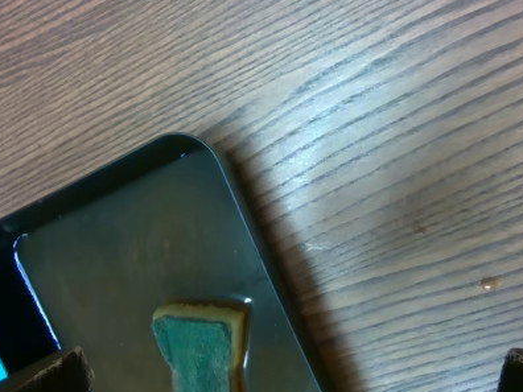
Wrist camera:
The separation between the fingertips and the sponge at [200, 329] measures 167 mm.
